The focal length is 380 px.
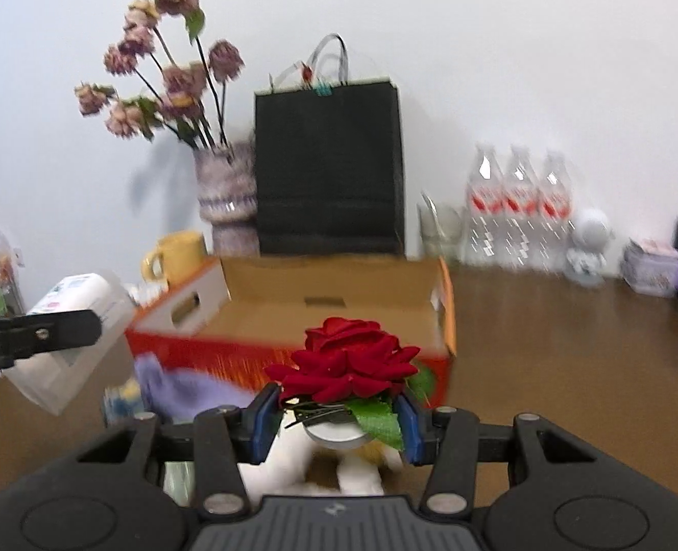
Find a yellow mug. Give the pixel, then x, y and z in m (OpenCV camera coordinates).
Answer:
(178, 256), at (-0.293, -0.038, 0.653)

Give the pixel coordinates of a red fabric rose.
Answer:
(344, 363)

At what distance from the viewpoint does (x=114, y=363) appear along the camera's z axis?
41.8cm

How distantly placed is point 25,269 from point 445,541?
1856 millimetres

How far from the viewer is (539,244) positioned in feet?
2.022

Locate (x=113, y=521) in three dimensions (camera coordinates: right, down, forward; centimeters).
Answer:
(-3.5, 3.8, 4.2)

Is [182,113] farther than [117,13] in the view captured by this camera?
No

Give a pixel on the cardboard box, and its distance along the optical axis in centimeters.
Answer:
(336, 292), 53.7 centimeters

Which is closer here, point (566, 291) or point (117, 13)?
point (566, 291)

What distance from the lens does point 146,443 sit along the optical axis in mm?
70

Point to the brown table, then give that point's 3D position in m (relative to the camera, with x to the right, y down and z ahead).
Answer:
[566,368], at (0.254, 0.100, 0.359)

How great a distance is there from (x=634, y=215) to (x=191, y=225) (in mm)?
983

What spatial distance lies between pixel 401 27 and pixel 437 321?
52.9 centimetres

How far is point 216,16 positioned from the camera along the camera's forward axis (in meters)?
0.670

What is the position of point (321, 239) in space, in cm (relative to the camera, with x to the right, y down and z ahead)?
(-3.0, -6.3, 66.1)

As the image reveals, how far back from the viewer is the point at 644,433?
247mm

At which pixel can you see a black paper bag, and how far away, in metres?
[329,169], 0.616 metres

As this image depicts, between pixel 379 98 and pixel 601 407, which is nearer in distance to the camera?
pixel 601 407

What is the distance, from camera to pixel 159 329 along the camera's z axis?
41.5cm

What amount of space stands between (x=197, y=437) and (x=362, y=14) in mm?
749

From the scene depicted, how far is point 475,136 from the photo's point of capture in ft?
2.047

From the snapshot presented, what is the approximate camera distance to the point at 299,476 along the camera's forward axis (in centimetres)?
23.3

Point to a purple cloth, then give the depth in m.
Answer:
(178, 389), 0.307 m
